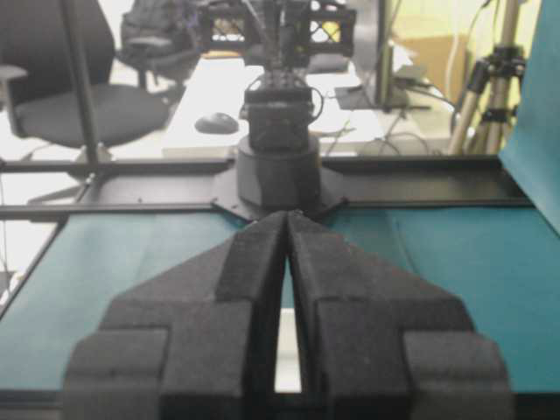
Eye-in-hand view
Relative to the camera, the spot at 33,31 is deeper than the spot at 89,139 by one hundred seventeen centimetres.
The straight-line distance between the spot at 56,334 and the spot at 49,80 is one hundred eighty-eight centimetres.
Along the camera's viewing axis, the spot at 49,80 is two hundred twenty-two centimetres out.
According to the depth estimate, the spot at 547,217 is seventy-nine centimetres from the camera.
